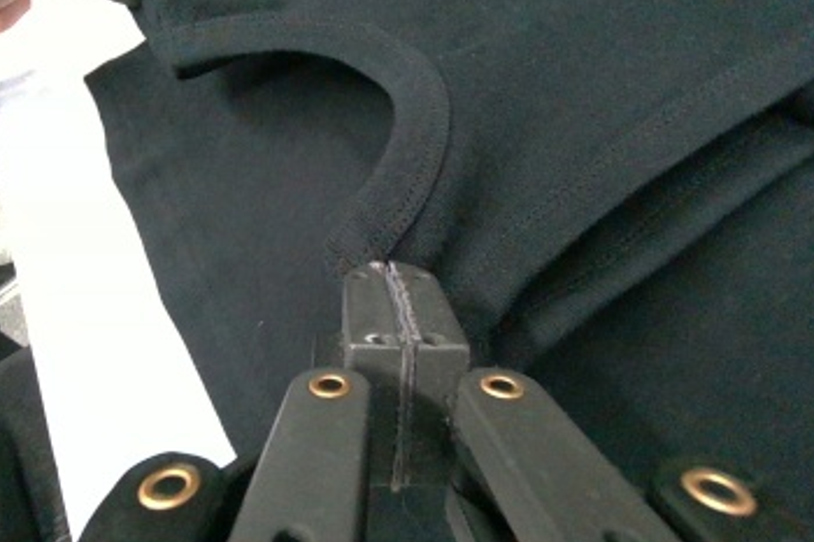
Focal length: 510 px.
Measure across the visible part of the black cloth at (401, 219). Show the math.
True span: about 22.0 cm
Endpoints: (136, 219), (738, 219)
Span in pixels = 738 - 136 = 602 px
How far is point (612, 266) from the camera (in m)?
0.136
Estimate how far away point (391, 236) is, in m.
0.153
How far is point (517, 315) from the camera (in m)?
0.139
